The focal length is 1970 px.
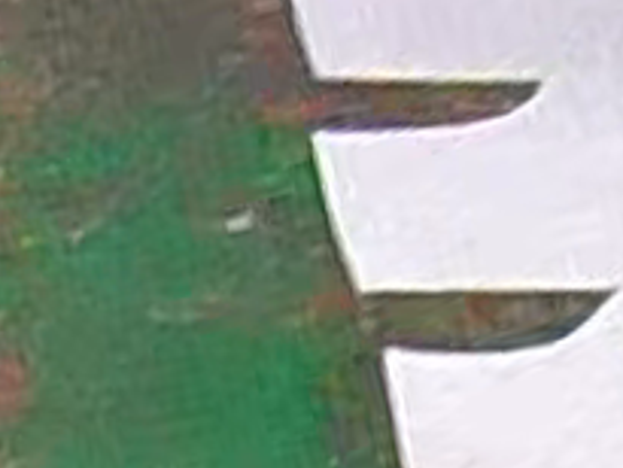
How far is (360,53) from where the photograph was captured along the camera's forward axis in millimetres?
977

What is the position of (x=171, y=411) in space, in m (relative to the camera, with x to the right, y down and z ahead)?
(-0.054, 0.068, 0.756)

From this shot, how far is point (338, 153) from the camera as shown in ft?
2.95

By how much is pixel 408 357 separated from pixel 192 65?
0.22m

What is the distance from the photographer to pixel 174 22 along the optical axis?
0.97 meters

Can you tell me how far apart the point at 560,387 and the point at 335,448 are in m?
0.10

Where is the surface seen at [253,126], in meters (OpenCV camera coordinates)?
(-0.027, -0.050, 0.911)

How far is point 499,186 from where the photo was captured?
3.042 feet

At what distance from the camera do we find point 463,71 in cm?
98.9

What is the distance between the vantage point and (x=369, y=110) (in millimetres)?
932

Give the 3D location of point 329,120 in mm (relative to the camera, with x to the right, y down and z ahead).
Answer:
(8, -53, 925)

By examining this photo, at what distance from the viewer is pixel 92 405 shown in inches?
29.56

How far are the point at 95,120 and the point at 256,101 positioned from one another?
80mm

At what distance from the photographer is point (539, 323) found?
0.84 meters

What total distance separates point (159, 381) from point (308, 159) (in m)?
0.17

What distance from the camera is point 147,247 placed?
32.77 inches
